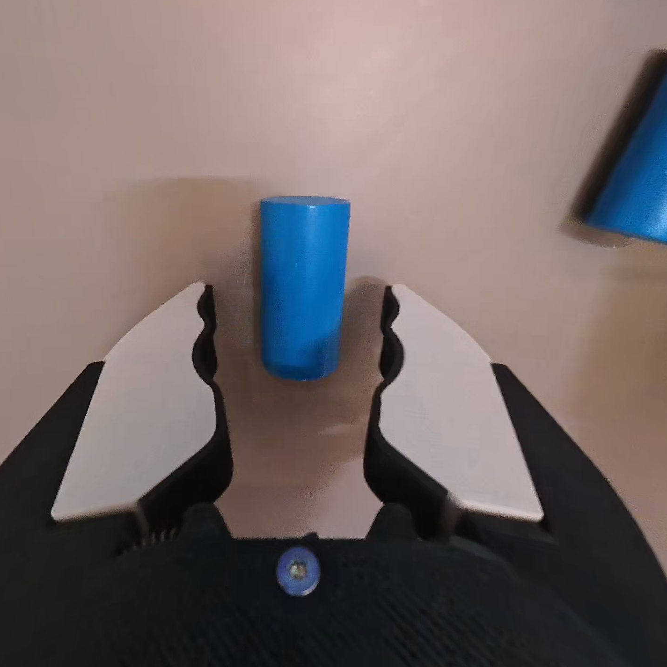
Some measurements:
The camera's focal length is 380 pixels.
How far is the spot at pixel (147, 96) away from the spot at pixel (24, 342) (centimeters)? 11.0 centimeters
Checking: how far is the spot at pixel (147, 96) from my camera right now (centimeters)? 11.5 centimeters
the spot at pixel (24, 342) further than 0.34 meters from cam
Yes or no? no
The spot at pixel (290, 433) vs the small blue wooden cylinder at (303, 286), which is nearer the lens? the small blue wooden cylinder at (303, 286)
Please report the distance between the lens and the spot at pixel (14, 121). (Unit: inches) 4.4 inches
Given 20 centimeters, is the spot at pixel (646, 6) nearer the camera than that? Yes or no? yes
